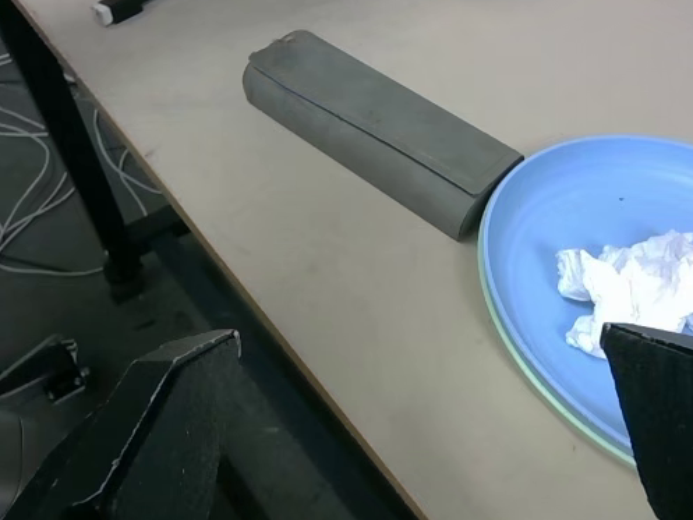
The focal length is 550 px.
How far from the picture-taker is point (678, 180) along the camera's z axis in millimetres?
276

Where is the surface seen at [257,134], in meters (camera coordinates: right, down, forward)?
(-0.048, -0.069, 0.306)

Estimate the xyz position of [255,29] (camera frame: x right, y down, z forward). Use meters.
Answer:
(-0.057, -0.147, 0.360)

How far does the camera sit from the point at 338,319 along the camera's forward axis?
0.786 feet

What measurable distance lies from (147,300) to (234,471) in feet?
1.158

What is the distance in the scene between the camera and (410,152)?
0.875 feet

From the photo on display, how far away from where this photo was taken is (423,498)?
19.6cm

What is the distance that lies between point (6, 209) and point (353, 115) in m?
1.054

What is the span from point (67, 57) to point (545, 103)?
286 mm

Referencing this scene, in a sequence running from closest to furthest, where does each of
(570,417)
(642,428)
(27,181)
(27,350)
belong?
1. (642,428)
2. (570,417)
3. (27,350)
4. (27,181)

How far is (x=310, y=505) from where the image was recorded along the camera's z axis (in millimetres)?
802

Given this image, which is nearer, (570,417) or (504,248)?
(570,417)

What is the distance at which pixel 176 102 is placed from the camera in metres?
0.317

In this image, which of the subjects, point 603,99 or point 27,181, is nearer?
point 603,99

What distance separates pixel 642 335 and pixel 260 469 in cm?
82.0

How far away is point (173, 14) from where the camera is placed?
36.5 cm

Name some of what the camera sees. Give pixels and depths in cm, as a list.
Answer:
- mint green plate (548, 395): 20.4 cm
- crumpled white tissue (649, 282): 21.9 cm
- grey rectangular hard case (377, 127): 27.6 cm
- light blue round plate (643, 218): 27.1 cm

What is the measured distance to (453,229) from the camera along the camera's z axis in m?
0.260
